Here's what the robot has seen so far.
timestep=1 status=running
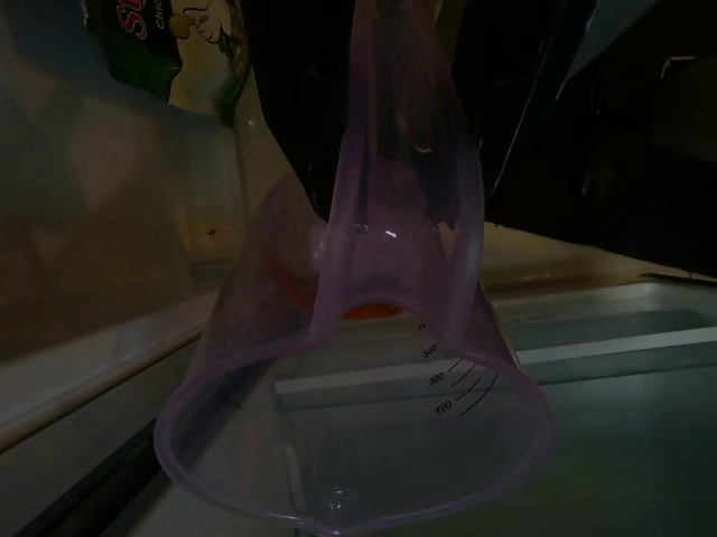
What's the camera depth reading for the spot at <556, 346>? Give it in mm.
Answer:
342
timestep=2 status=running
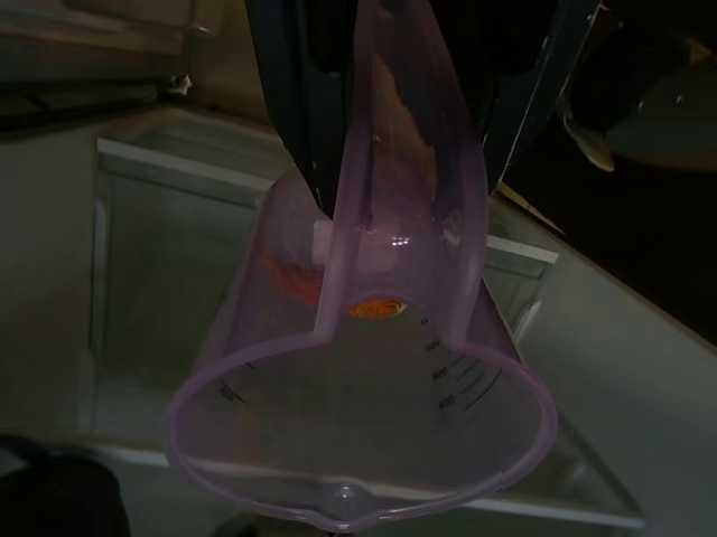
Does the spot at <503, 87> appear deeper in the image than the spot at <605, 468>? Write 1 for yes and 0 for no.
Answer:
0
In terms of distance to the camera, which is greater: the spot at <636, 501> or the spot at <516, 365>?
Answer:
spot at <636, 501>
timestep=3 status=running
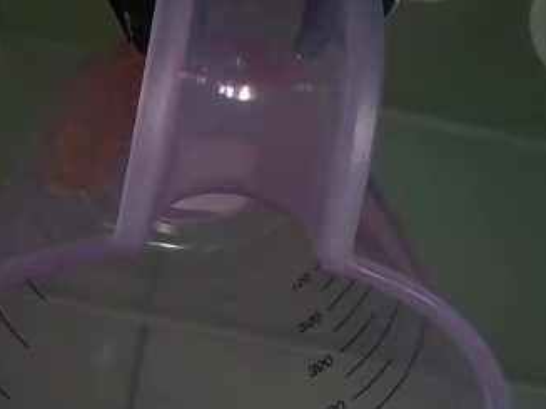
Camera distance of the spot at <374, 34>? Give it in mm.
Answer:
72
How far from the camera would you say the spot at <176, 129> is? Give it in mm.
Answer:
74
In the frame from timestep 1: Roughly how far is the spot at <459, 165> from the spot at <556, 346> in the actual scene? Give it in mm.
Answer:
308
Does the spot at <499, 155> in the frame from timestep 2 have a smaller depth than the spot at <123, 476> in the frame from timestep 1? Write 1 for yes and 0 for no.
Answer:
1
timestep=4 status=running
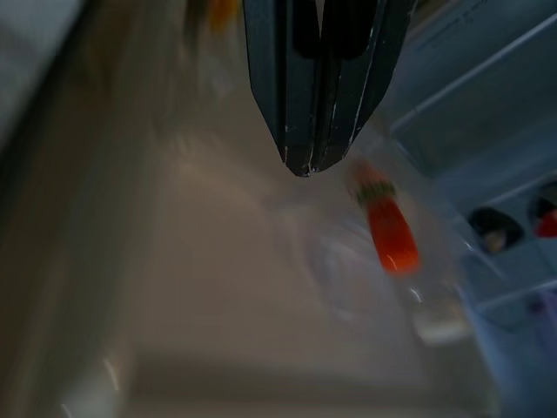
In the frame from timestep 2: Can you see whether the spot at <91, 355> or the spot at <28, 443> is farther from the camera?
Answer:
spot at <91, 355>
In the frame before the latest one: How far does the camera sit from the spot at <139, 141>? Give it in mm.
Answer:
69
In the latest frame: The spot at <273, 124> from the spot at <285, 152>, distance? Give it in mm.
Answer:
9
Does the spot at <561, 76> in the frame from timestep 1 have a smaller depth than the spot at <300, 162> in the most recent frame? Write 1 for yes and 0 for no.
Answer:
1
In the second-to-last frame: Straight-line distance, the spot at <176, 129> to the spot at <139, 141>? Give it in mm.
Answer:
7
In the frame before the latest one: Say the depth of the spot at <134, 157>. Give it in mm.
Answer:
69
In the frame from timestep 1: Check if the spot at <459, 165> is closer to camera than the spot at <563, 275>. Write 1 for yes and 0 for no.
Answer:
1
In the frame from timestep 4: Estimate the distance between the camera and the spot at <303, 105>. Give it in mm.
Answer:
75
